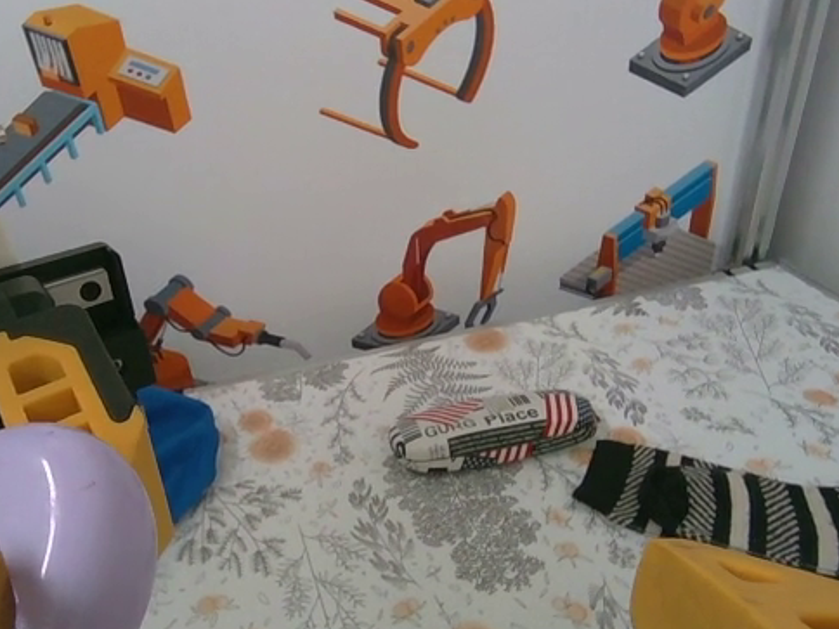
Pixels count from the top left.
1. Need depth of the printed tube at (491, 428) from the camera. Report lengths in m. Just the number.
0.522
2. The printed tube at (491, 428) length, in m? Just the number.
0.161
